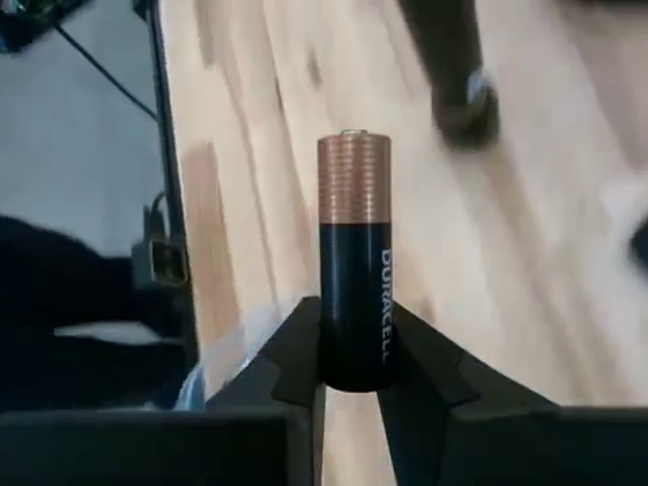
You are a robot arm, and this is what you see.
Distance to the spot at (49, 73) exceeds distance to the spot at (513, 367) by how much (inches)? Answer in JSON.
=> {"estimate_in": 64.3}
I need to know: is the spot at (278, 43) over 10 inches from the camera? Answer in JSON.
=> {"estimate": true}
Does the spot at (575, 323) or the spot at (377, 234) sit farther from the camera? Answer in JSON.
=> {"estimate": "spot at (575, 323)"}
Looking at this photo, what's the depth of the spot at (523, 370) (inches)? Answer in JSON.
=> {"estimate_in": 12.1}
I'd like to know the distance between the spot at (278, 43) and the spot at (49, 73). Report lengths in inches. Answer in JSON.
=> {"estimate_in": 78.4}
